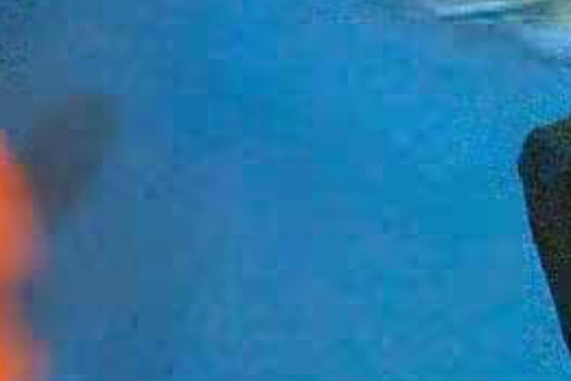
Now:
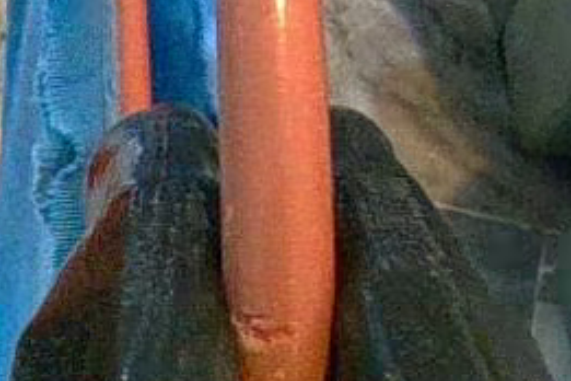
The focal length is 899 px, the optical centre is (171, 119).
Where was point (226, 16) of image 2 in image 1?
moved
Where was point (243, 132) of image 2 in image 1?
moved
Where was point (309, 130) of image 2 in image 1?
moved
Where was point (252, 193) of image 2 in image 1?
moved
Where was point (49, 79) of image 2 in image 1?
moved
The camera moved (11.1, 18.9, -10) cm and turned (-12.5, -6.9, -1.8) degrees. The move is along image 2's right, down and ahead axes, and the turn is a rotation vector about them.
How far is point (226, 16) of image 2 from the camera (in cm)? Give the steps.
Same point in image 1: it moved, so can't triangulate
Estimated depth ≈ 7.2 cm
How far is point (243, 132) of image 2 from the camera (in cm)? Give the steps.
Same point in image 1: it moved, so can't triangulate
Estimated depth ≈ 6.8 cm
